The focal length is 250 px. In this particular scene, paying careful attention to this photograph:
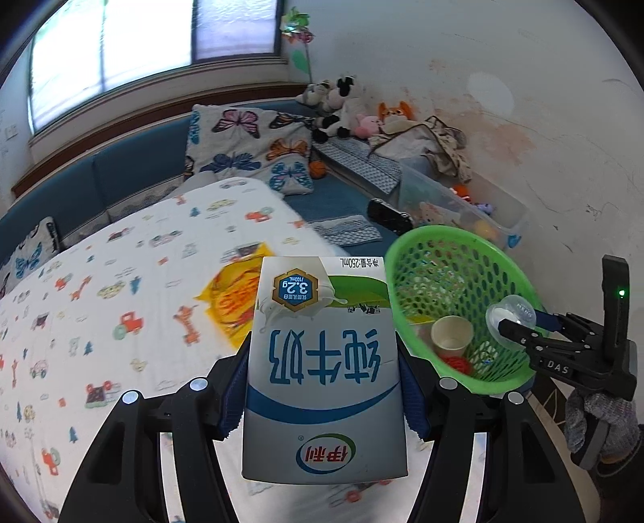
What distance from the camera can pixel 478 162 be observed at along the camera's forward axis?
0.726 meters

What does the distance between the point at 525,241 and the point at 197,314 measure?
99.5cm

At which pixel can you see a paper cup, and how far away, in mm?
(451, 336), 378 mm

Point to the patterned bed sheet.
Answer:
(101, 322)

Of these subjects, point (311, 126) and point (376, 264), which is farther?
point (311, 126)

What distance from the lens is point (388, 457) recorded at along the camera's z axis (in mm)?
71

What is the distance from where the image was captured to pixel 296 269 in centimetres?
12.2

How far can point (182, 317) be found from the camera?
23.4 centimetres

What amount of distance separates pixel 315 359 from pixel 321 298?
2.9cm

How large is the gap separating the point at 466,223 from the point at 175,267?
706 mm

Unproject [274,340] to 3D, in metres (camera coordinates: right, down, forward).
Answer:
(-0.019, 0.028, 0.099)

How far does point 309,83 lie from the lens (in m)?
1.249

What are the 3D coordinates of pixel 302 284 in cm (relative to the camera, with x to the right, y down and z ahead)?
(-0.9, 0.5, 11.7)

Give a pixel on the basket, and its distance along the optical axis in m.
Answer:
[455,250], 0.379 m

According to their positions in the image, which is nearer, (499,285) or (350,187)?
(499,285)

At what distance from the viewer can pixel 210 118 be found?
2.699 feet

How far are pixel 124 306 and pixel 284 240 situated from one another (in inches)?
9.06

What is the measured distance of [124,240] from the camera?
1.026ft

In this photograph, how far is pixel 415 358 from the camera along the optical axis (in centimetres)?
9.2

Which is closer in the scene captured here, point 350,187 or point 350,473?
point 350,473
